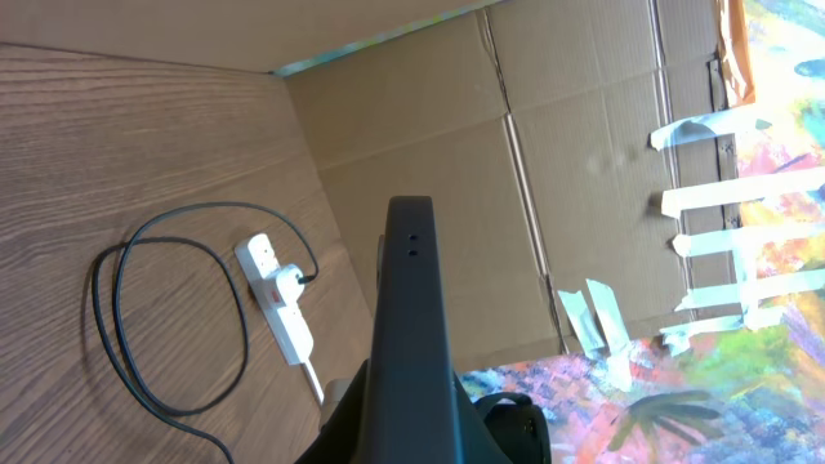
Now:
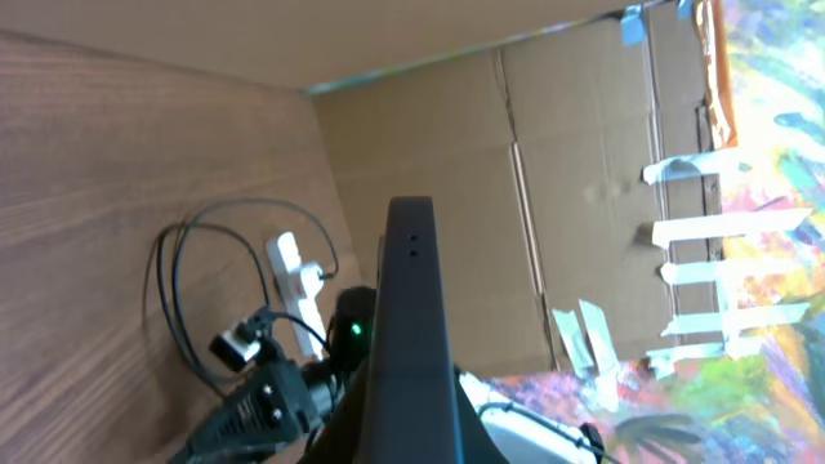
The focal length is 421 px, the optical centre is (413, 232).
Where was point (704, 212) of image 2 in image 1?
[718, 176]
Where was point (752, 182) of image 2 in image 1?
[771, 140]
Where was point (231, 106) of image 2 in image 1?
[182, 96]
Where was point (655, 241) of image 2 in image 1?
[665, 212]
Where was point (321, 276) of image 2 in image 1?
[301, 279]
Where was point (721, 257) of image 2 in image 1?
[738, 224]
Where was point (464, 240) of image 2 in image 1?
[460, 223]
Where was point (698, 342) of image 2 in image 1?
[714, 315]
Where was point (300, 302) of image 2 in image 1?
[280, 310]
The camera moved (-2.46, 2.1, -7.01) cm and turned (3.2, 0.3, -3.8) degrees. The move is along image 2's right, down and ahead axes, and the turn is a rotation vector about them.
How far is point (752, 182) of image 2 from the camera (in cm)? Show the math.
In image 1: (771, 140)
Lens distortion: small
Without the rotation = (771, 140) rotated by (-3.2, -0.3, 3.8) degrees = (768, 188)
Disparity in x = 768 - 752 = 16 px
Pixels from centre = 768 - 413 = 355 px
Depth = (focal length · move right - pixels from centre · move ahead) / disparity = (421 · (-2.46) - 355 · (-7.01)) / 16 = (-1035.66 - (-2488.55)) / 16 = 1452.89 / 16 = 90.8 cm
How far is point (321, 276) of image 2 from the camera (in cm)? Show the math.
In image 1: (301, 279)
Lens distortion: small
Without the rotation = (301, 279) rotated by (-3.2, -0.3, 3.8) degrees = (294, 295)
Disparity in x = 294 - 321 = -27 px
Pixels from centre = 294 - 413 = -119 px
Depth = (focal length · move right - pixels from centre · move ahead) / disparity = (421 · (-2.46) - (-119) · (-7.01)) / (-27) = (-1035.66 - 834.19) / (-27) = -1869.85 / (-27) = 69.3 cm
